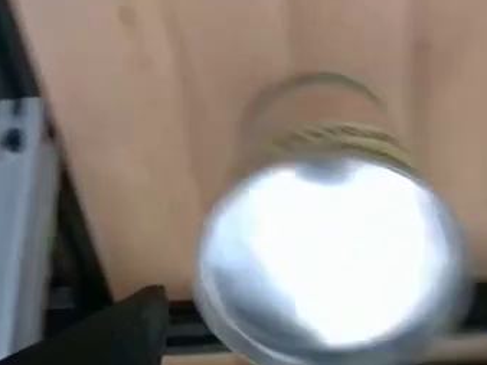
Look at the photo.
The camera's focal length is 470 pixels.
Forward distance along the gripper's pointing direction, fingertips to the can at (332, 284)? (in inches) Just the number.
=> 0.3
